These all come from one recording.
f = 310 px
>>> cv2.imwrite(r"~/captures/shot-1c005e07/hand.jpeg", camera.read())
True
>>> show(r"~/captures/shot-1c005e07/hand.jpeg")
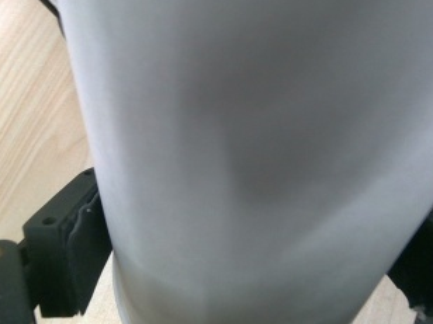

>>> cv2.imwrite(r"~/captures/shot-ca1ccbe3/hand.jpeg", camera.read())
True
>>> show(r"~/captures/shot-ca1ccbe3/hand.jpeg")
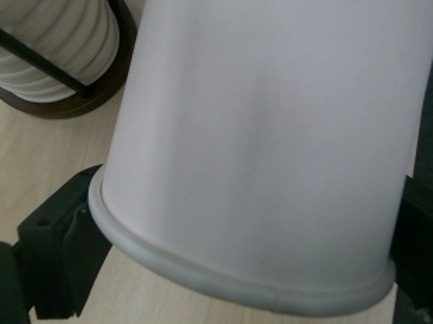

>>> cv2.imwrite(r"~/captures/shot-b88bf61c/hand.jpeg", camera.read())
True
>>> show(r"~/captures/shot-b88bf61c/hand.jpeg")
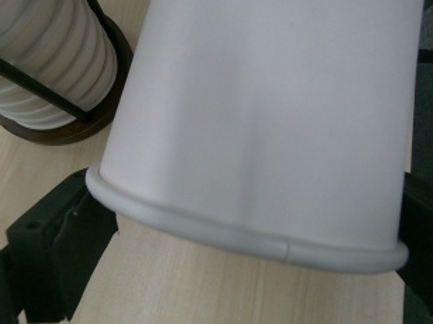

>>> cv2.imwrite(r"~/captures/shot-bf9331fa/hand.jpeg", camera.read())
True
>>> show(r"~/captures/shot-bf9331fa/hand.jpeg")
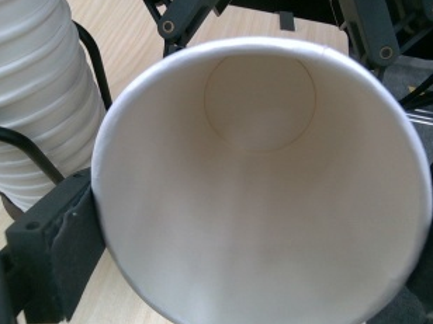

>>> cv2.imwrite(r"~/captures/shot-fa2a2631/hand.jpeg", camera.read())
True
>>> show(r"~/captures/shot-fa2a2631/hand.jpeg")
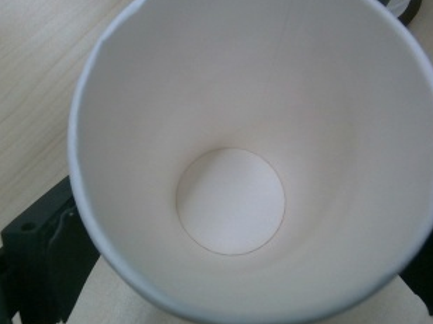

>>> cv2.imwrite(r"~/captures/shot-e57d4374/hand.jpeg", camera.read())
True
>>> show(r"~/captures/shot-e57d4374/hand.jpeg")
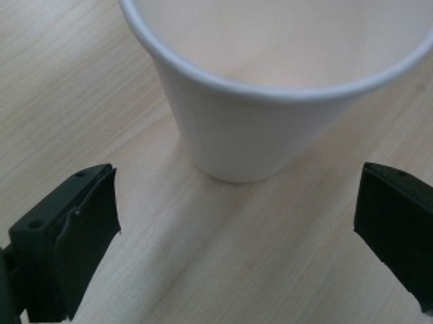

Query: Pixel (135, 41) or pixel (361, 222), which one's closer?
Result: pixel (361, 222)
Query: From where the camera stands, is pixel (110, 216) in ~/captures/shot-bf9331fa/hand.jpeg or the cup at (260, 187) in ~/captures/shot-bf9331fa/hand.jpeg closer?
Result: pixel (110, 216) in ~/captures/shot-bf9331fa/hand.jpeg
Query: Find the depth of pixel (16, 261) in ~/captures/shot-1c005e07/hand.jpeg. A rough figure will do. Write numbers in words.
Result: five centimetres
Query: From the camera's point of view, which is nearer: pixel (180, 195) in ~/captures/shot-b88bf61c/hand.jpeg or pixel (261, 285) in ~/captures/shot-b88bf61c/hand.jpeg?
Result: pixel (180, 195) in ~/captures/shot-b88bf61c/hand.jpeg
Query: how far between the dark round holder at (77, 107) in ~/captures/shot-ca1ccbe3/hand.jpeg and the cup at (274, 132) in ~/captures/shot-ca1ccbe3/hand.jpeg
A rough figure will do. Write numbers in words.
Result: seventeen centimetres
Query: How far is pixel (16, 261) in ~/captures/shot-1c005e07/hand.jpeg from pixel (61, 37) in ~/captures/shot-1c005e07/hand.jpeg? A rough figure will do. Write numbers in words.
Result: twenty-one centimetres
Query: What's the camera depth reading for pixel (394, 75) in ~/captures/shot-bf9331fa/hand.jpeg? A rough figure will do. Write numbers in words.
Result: one hundred forty-six centimetres
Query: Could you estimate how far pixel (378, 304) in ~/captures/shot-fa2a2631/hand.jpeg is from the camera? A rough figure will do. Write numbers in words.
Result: sixteen centimetres
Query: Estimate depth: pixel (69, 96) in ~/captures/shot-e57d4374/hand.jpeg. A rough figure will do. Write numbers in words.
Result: eighteen centimetres
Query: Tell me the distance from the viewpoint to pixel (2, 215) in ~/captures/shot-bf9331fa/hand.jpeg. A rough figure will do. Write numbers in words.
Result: twenty-four centimetres
